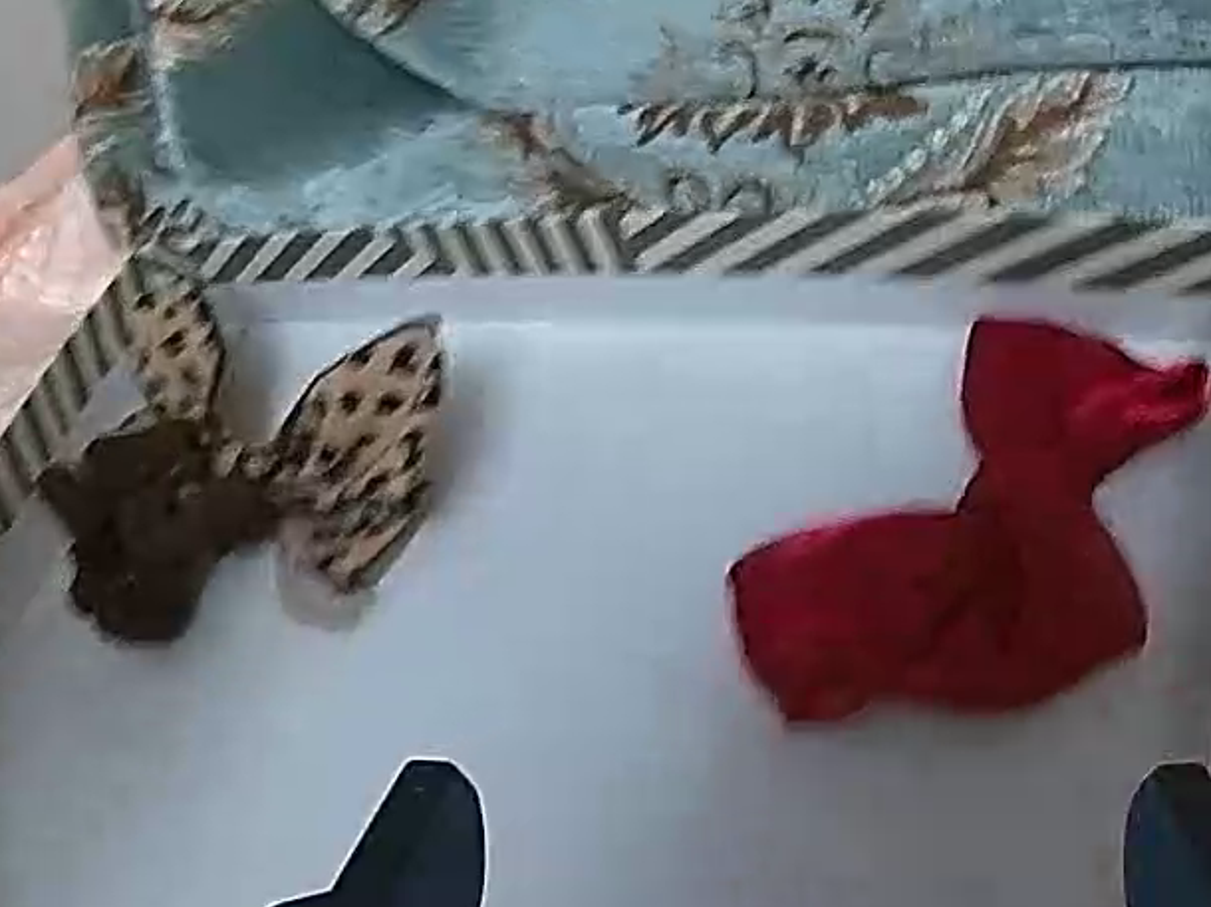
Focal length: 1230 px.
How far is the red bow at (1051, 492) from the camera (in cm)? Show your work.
Real size ≈ 9.5 cm
Edges: (825, 719), (1180, 364)
Apparent size = √((1180 − 825)² + (719 − 364)²) = 502 px
Distance from the camera = focal length × real size / apparent size = 1230 × 9.5 / 502 = 23.3 cm
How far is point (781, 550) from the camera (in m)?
0.243
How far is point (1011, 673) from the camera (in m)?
0.204
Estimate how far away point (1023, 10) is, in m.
0.283
